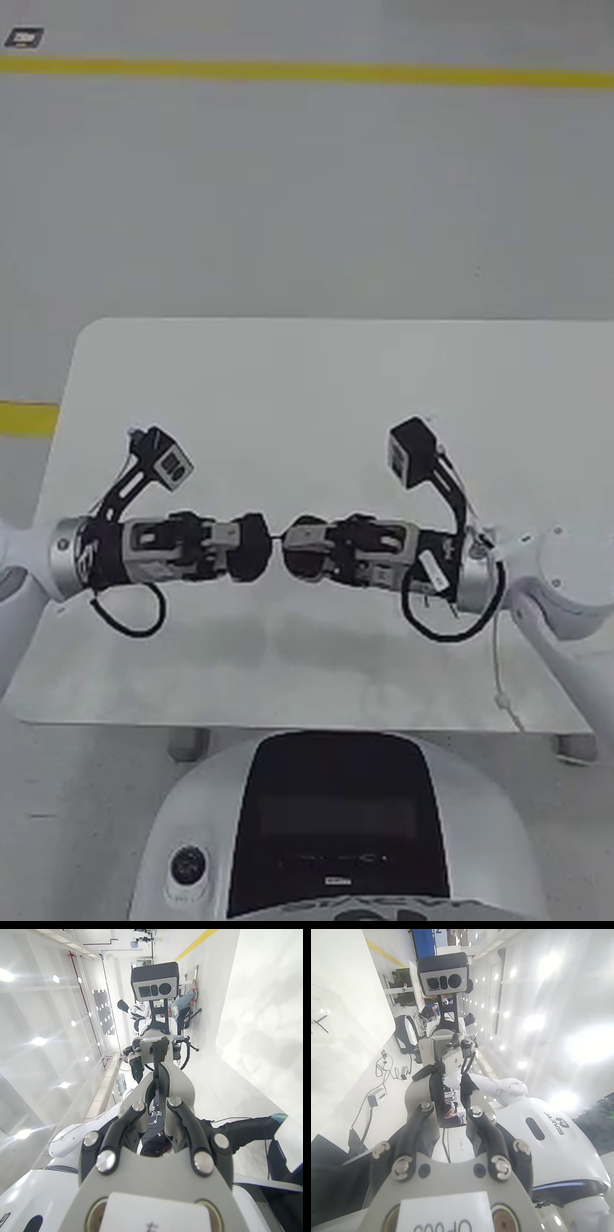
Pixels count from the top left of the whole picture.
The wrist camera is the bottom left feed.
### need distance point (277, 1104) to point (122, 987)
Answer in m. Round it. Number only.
7.32

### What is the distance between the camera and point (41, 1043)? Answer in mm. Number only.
3992

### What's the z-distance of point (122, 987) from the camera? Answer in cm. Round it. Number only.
578

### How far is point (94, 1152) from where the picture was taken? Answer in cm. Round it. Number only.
7

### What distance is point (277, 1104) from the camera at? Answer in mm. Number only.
240

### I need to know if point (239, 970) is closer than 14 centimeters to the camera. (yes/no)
No

